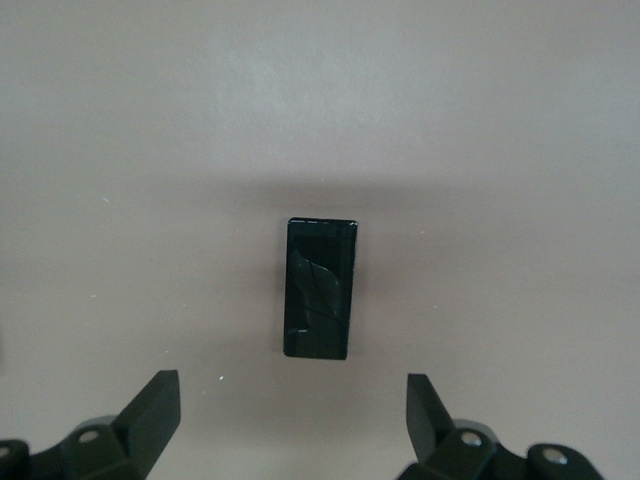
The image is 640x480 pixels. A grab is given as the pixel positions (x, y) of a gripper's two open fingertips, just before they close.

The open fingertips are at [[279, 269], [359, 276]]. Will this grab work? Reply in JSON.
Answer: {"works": true}

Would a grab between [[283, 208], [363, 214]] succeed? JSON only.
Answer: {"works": false, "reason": "slips"}

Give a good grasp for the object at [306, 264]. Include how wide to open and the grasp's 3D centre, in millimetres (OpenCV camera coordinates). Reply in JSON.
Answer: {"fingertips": [[277, 287], [360, 291]], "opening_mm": 90, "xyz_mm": [-4, 52, 422]}

